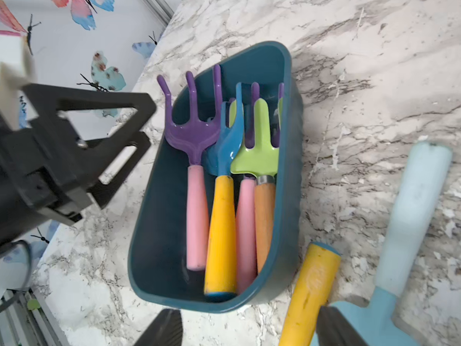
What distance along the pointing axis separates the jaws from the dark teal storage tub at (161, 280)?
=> 12 cm
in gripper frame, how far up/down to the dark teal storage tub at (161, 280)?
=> down: 11 cm
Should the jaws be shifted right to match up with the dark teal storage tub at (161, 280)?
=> nope
